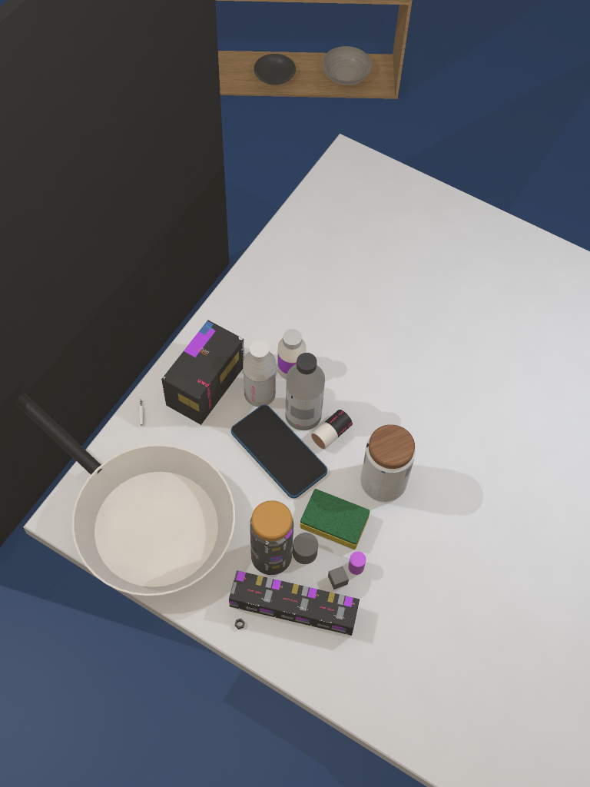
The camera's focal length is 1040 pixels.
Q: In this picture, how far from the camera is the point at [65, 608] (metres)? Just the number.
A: 2.15
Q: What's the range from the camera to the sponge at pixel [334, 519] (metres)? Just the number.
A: 1.55
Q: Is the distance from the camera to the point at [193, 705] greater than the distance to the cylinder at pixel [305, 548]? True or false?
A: True
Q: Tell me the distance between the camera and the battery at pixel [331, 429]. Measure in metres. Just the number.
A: 1.62
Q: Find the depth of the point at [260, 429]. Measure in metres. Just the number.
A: 1.64
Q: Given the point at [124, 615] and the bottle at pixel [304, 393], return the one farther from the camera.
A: point at [124, 615]
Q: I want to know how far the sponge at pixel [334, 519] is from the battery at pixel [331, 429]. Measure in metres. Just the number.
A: 0.15
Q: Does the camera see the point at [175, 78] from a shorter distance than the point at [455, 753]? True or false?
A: False
